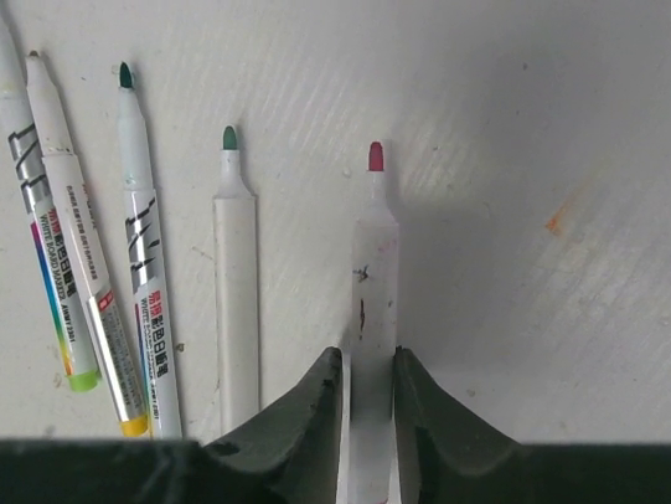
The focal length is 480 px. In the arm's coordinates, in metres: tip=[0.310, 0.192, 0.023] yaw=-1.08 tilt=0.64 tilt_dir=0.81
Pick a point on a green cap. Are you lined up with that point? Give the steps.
Green cap: at (81, 384)
Spot straight below the gripper: (369, 358)
Error right in the picture ≈ -0.107 m
Error up in the picture ≈ -0.019 m
Picture right, in the arm's axes = (cos(yaw), sin(yaw)) = (cos(-1.08), sin(-1.08)) = (0.471, -0.882)
Picture up, in the arm's axes = (-sin(yaw), cos(yaw)) = (0.882, 0.471)
Move = error right × picture right + error up × picture up = -0.107 × (0.471, -0.882) + (-0.019) × (0.882, 0.471) = (-0.067, 0.085) m
Target = tip + move = (0.310, 0.192) + (-0.067, 0.085) = (0.243, 0.277) m
Length of the move = √((-0.067)² + 0.085²) = 0.108 m
Lined up (within 0.02 m)? 0.108 ≥ 0.02, so no
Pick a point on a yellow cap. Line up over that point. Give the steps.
Yellow cap: at (133, 427)
Spot straight below the gripper: (369, 358)
Error right in the picture ≈ -0.089 m
Error up in the picture ≈ -0.034 m
Picture right, in the arm's axes = (cos(yaw), sin(yaw)) = (cos(-1.08), sin(-1.08)) = (0.471, -0.882)
Picture up, in the arm's axes = (-sin(yaw), cos(yaw)) = (0.882, 0.471)
Move = error right × picture right + error up × picture up = -0.089 × (0.471, -0.882) + (-0.034) × (0.882, 0.471) = (-0.072, 0.062) m
Target = tip + move = (0.310, 0.192) + (-0.072, 0.062) = (0.238, 0.254) m
Length of the move = √((-0.072)² + 0.062²) = 0.095 m
Lined up already (within 0.02 m)? 0.095 ≥ 0.02, so no
